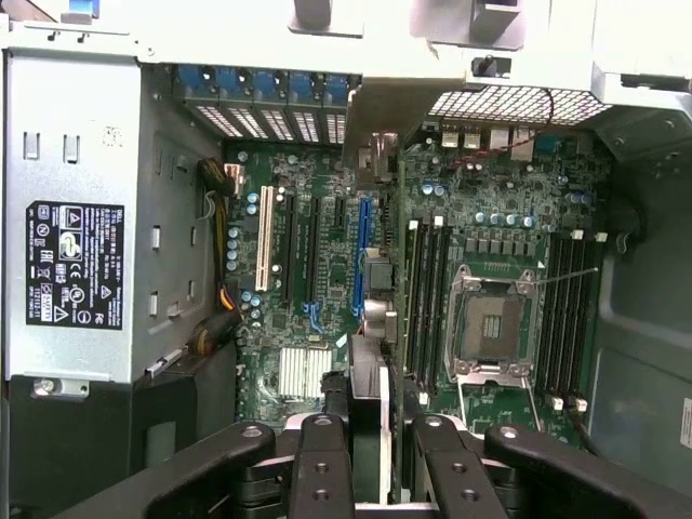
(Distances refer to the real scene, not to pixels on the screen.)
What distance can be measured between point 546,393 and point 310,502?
0.343 meters

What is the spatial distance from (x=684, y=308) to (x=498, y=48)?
253 millimetres

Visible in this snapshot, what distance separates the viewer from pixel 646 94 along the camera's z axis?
22.3 centimetres

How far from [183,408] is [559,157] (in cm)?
34.4

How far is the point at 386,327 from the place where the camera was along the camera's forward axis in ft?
0.439

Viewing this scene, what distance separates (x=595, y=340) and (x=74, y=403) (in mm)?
388

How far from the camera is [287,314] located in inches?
14.31

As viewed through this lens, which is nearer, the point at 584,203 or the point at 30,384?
the point at 30,384

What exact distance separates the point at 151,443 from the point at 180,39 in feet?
0.700

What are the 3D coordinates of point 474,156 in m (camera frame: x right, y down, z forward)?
(0.106, -0.089, 0.349)

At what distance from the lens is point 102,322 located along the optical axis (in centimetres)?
21.8

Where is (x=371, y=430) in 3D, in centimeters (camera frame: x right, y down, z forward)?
(0.7, 4.6, 11.9)

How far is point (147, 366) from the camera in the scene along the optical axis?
0.240m

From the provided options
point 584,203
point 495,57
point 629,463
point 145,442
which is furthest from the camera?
point 584,203

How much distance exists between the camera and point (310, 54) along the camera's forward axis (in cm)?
20.5

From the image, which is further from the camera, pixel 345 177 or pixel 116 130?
pixel 345 177

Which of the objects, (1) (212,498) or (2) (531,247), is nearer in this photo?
(1) (212,498)

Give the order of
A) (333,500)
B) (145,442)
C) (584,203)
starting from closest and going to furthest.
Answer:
(333,500), (145,442), (584,203)

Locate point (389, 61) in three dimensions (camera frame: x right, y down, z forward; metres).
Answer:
(0.010, -0.044, 0.092)

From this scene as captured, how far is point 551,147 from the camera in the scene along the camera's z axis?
351 millimetres

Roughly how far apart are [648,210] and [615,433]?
176mm

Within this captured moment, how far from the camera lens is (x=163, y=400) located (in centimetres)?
23.7

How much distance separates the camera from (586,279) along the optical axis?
36.0cm
